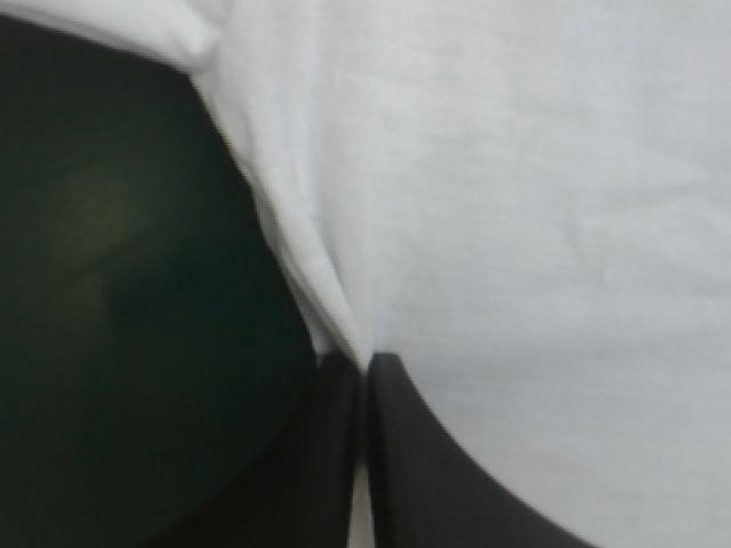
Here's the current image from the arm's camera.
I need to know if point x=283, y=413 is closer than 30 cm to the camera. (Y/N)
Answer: Y
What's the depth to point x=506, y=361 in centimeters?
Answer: 12.2 cm
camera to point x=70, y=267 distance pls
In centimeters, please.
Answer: 10.6 cm
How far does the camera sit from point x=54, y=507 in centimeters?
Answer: 12.0 cm
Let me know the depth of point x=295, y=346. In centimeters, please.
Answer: 11.4 cm
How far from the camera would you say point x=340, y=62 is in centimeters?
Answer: 10.9 cm
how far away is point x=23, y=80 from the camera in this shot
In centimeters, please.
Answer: 9.7 cm
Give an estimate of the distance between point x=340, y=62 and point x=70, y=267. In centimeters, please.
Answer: 6.4 cm
